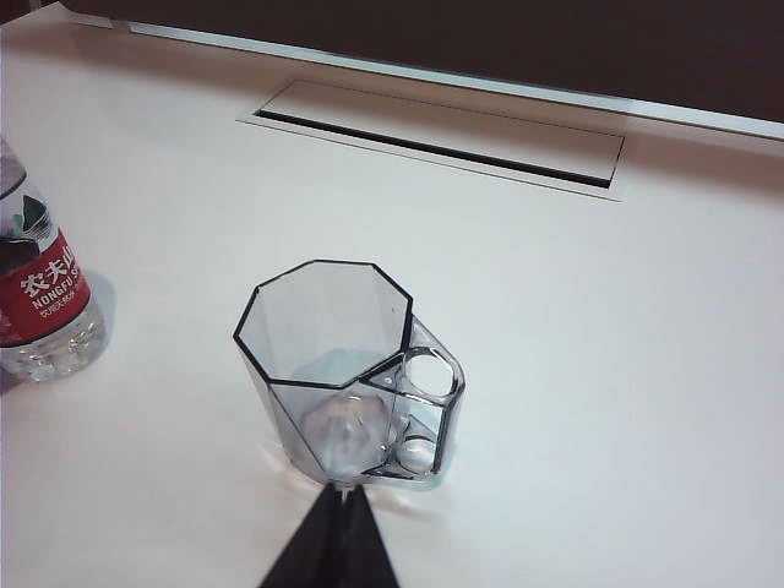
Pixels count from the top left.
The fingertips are 0.195 metres off the table.
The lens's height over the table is 0.288 metres.
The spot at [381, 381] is 0.103 metres above the table.
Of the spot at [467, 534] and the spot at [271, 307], the spot at [271, 307] is higher.
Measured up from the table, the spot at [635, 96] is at 0.024 metres.
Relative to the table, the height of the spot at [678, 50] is 0.076 metres.
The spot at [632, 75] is 0.046 metres above the table.
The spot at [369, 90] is 0.000 metres above the table.
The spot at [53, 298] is 0.062 metres above the table.
